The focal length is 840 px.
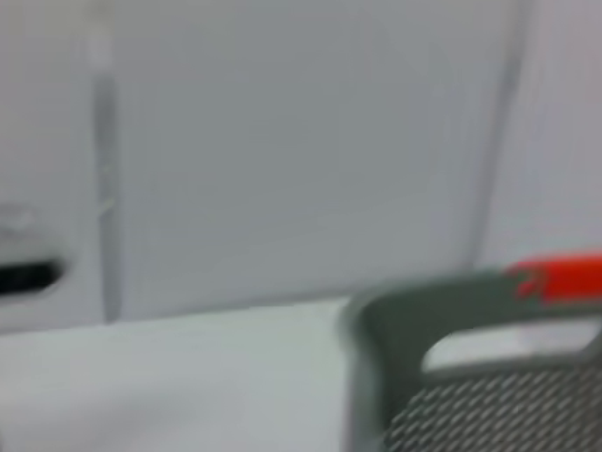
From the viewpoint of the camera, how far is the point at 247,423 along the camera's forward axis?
66.5cm

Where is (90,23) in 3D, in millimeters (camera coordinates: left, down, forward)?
(167, -161, 669)

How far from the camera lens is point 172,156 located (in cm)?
73.5

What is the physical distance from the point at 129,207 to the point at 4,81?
15.0cm

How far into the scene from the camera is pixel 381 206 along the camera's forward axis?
812 mm

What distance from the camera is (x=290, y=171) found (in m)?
0.770

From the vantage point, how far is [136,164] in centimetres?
73.0

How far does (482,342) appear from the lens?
77.9 centimetres

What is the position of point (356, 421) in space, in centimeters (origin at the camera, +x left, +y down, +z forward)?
(-2.7, 9.6, 41.4)

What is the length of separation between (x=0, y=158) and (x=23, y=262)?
334mm

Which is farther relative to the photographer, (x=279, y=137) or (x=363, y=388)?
(x=279, y=137)

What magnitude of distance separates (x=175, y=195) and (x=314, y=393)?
0.700 feet

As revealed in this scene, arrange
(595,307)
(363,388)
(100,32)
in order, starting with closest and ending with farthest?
(363,388)
(595,307)
(100,32)

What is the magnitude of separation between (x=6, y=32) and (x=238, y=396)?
0.344m

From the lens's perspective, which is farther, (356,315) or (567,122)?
(567,122)

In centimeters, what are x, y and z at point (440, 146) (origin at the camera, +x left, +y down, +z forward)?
(-12.9, -7.4, 79.9)

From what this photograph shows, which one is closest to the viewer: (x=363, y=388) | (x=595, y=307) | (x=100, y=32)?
(x=363, y=388)

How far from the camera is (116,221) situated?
2.458ft

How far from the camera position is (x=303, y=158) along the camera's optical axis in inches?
30.20

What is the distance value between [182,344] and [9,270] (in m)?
0.375

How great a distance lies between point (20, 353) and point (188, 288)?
0.162m

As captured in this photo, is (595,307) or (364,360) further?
(595,307)

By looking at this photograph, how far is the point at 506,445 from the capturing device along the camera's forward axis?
21.59 inches
